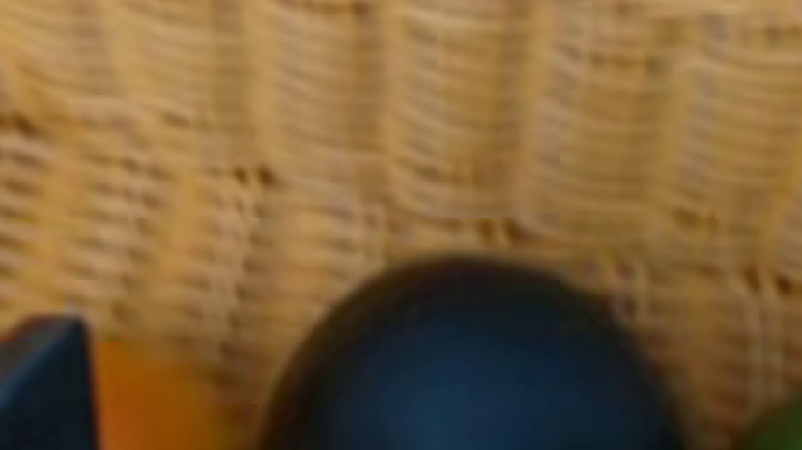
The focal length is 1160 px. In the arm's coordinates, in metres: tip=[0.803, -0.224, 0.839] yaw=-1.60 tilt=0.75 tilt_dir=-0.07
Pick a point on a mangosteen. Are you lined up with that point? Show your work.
Mangosteen: at (464, 373)
Spot straight below the gripper: (453, 410)
Error right in the image ≈ 0.001 m
Error up in the image ≈ 0.006 m
Image right, in the arm's axes = (cos(yaw), sin(yaw)) = (cos(-1.60), sin(-1.60)) = (-0.029, -1.000)
Image up, in the arm's axes = (-sin(yaw), cos(yaw)) = (1.000, -0.029)
Move = error right × image right + error up × image up = 0.001 × (-0.029, -1.000) + 0.006 × (1.000, -0.029) = (0.006, -0.001) m
Target = tip + move = (0.803, -0.224) + (0.006, -0.001) = (0.809, -0.225) m
Distance to move = √(0.006² + (-0.001)²) = 0.006 m
Lined up (within 0.02 m)? 0.006 < 0.02, so yes
